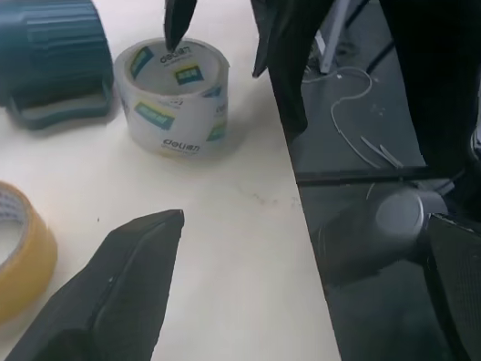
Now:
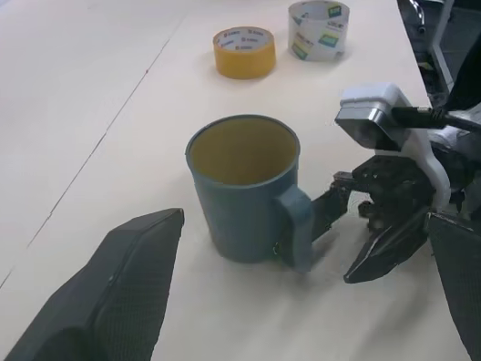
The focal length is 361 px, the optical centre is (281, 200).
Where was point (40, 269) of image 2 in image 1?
out of view
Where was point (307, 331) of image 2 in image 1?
hidden
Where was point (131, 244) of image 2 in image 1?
on the gripper
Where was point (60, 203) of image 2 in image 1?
out of view
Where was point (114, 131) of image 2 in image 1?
out of view
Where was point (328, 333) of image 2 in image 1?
hidden
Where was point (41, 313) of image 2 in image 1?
on the gripper
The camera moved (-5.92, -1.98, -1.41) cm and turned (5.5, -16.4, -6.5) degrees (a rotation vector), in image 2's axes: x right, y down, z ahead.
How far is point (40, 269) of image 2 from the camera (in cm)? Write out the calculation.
Same point in image 1: out of view, so can't triangulate
Depth by eye ≈ 31.0 cm
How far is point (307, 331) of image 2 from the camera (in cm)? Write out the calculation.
Same point in image 1: hidden, so can't triangulate
Depth by eye ≈ 26.4 cm
